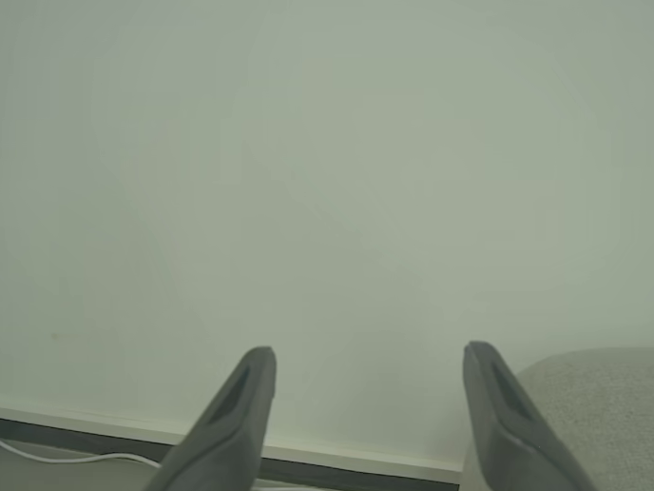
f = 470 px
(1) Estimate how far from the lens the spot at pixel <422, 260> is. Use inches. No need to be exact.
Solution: 18
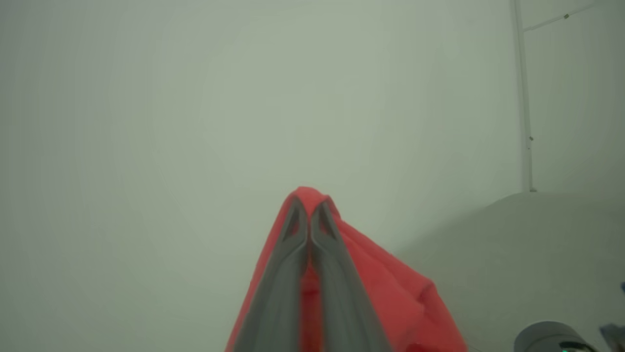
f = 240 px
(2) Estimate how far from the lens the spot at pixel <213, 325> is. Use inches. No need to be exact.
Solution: 23
